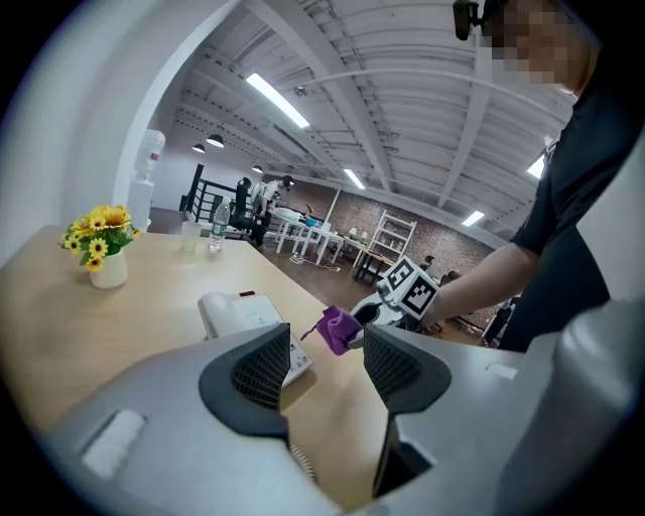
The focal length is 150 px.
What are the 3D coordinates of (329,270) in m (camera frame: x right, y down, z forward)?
(0.116, 0.378, 3.629)

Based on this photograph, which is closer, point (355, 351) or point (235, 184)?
point (355, 351)

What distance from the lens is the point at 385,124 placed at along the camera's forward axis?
6.790ft

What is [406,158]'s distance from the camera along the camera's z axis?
2792 mm

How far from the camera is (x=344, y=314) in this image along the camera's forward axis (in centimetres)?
25.8

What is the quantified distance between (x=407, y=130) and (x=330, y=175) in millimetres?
3526

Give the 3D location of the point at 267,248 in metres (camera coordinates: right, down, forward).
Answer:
(-1.294, -0.149, 3.349)

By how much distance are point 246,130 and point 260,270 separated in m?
5.02

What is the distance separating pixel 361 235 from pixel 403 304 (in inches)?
195.39

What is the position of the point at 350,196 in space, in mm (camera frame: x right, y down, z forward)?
(931, -2117, 5210)

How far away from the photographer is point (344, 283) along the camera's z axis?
126.65 inches

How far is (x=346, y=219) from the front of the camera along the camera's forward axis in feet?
17.18

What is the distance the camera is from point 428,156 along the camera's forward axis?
2.35 metres

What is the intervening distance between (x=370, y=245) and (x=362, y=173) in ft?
7.53

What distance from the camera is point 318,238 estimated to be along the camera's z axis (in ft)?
15.46

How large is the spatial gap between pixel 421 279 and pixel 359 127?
9.355 feet

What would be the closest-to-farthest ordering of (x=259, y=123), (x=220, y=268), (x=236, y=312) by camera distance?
(x=236, y=312), (x=220, y=268), (x=259, y=123)

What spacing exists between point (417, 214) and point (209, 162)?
723.1 cm

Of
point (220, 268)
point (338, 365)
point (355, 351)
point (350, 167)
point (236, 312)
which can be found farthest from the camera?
point (350, 167)

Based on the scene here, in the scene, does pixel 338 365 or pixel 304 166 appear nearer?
pixel 338 365

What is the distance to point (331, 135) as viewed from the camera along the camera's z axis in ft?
9.88

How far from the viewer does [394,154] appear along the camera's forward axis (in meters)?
2.86

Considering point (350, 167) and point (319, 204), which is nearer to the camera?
point (350, 167)
